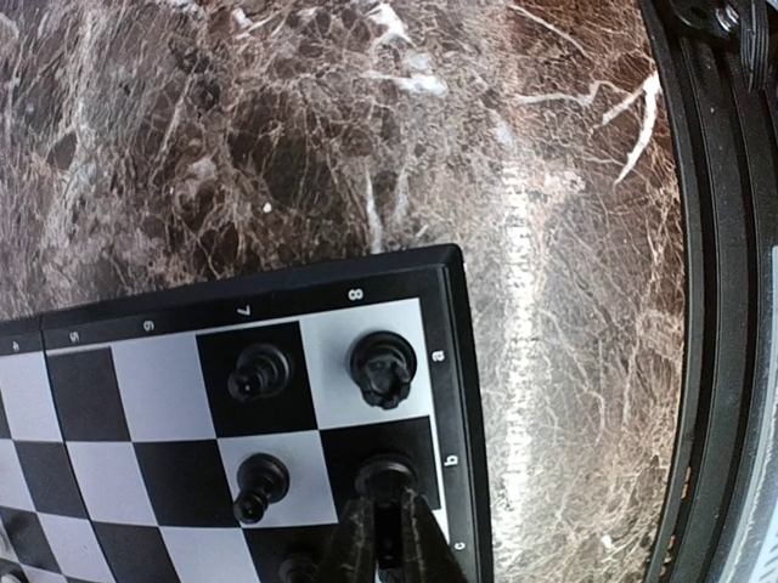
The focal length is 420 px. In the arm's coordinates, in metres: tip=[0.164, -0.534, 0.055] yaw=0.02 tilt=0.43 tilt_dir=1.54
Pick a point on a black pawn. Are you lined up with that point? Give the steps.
Black pawn: pixel (263, 476)
Going straight down, the gripper lands at: (388, 514)
Gap right in the image ≈ -0.034 m
Gap up in the image ≈ 0.005 m
Image right, in the arm's axes = (cos(yaw), sin(yaw)) = (cos(0.02), sin(0.02)) = (1.000, 0.020)
Image up, in the arm's axes = (-sin(yaw), cos(yaw)) = (-0.020, 1.000)
Move = gap right · image right + gap up · image up = -0.034 · (1.000, 0.020) + 0.005 · (-0.020, 1.000) = (-0.034, 0.004) m
Goal = tip + move = (0.164, -0.534) + (-0.034, 0.004) = (0.130, -0.530) m
Length of the move = √((-0.034)² + 0.004²) = 0.034 m
Lined up (within 0.02 m)? 0.034 ≥ 0.02, so no
